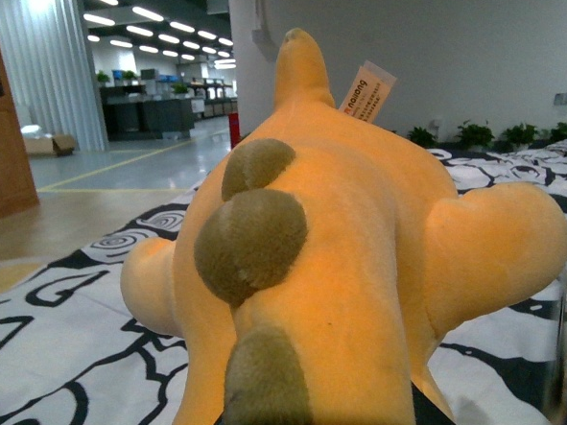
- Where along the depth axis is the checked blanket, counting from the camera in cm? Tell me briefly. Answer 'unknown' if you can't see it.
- unknown
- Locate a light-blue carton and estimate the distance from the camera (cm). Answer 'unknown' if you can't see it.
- unknown
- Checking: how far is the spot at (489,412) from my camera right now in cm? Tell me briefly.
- Roughly 28.0 cm.
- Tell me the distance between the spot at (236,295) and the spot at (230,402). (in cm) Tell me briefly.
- 1.6 cm or so.
